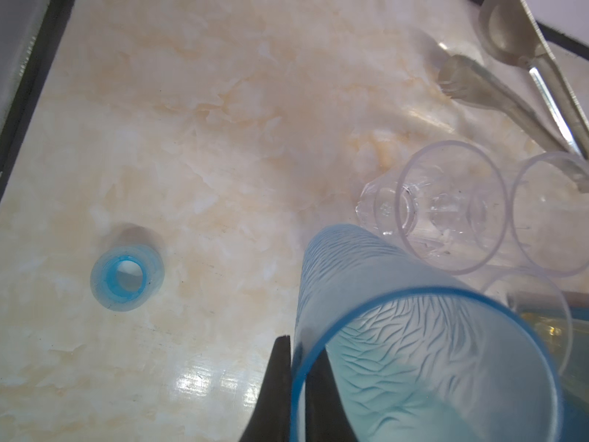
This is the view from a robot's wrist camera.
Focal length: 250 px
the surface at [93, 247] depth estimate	212 mm
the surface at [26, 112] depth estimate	211 mm
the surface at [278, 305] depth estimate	236 mm
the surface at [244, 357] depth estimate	232 mm
